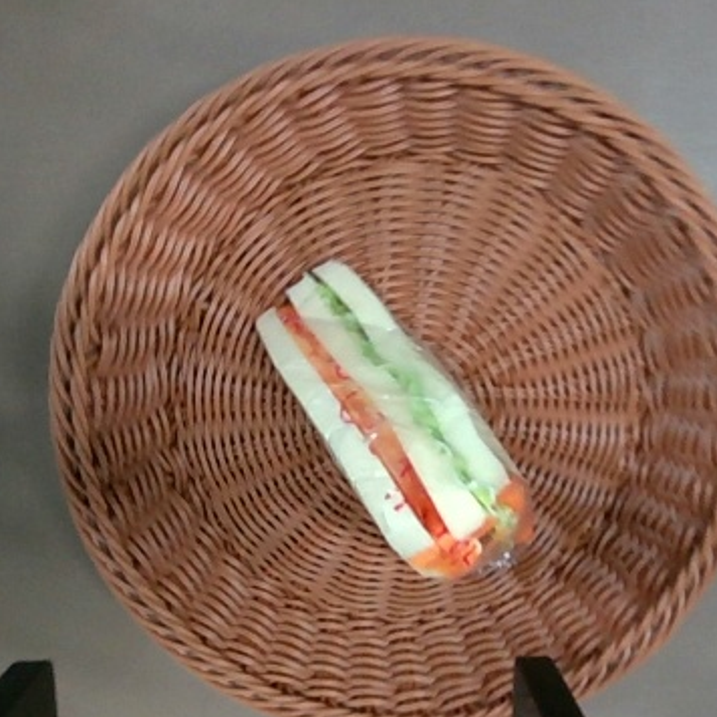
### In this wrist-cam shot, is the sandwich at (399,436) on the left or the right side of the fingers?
right

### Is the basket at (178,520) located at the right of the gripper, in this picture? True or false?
false

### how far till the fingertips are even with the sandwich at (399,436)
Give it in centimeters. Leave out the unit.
10.9

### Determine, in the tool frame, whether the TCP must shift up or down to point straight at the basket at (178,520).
down

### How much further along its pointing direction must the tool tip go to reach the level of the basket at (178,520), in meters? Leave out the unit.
0.197

